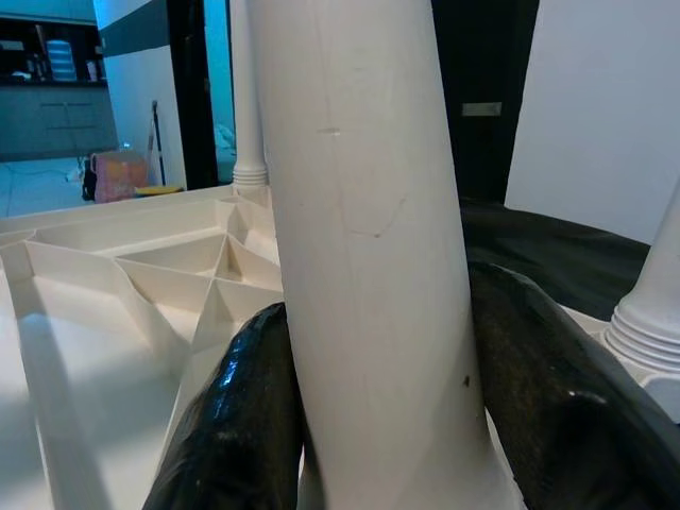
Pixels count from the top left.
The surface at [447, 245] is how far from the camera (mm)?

It's 75 mm away.

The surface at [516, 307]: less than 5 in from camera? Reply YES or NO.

YES

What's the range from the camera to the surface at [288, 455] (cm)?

It's roughly 7.1 cm from the lens.

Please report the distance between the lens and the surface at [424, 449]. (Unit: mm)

73 mm, roughly.

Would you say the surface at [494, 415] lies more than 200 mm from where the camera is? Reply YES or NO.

NO

